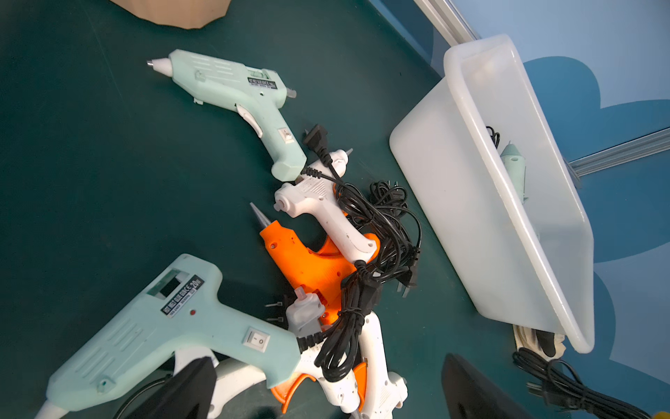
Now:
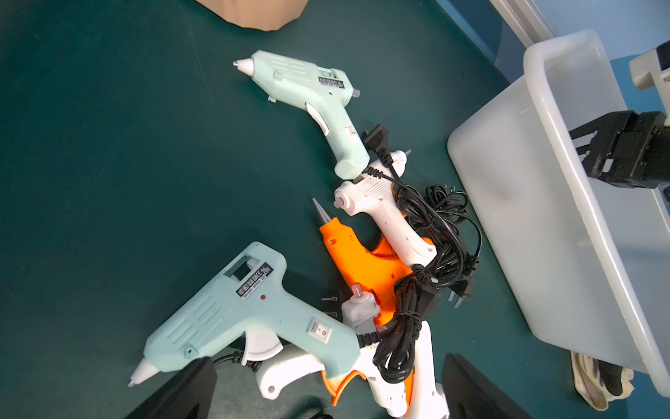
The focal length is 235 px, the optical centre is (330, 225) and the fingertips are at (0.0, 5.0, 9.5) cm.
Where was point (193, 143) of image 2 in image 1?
[103, 151]
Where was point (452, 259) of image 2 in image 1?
[395, 252]
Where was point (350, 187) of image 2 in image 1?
[289, 189]
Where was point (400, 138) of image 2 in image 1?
[341, 137]
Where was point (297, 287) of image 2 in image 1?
[236, 296]
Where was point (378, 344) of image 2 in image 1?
[322, 344]
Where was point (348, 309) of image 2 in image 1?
[291, 313]
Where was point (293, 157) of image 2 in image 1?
[227, 161]
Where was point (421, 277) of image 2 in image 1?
[362, 272]
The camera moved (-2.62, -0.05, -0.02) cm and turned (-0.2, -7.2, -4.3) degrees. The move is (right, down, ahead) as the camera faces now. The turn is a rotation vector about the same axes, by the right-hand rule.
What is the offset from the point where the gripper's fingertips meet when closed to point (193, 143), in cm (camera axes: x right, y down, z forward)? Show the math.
Same point in image 1: (103, 151)
Lens distortion: small
Without the rotation = (103, 151) rotated by (0.2, 7.2, 4.3) degrees = (159, 143)
Disparity in x = 159 − 193 = -34 px
Pixels from centre = 159 − 330 = -171 px
Depth = (focal length × move right − pixels from centre × move ahead) ÷ disparity = (235 × (-2.62) − (-171) × (-0.02)) ÷ (-34) = (-615.7 − 3.42) ÷ (-34) = -619.12 ÷ (-34) = 18.2 cm
Right of the camera ≈ -10.7 cm
Down from the camera ≈ -6.0 cm
Offset = (right, down, depth) − fingertips = (-10.7, -6.0, 18.2) − (0.0, 5.0, 9.5) = (-10.7, -11.0, 8.7) cm
Between the fingers? no
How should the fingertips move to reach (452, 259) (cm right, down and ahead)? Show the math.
Same point in image 1: (395, 252)
Lens distortion: small
Without the rotation = (395, 252) rotated by (0.2, 7.2, 4.3) degrees = (426, 258)
Disparity in x = 426 − 452 = -26 px
Pixels from centre = 426 − 330 = 96 px
Depth = (focal length × move right − pixels from centre × move ahead) ÷ disparity = (235 × (-2.62) − 96 × (-0.02)) ÷ (-26) = (-615.7 − (-1.92)) ÷ (-26) = -613.78 ÷ (-26) = 23.6 cm
Right of the camera ≈ 12.3 cm
Down from the camera ≈ 3.2 cm
Offset = (right, down, depth) − fingertips = (12.3, 3.2, 23.6) − (0.0, 5.0, 9.5) = (12.3, -1.8, 14.1) cm
Between the fingers? no
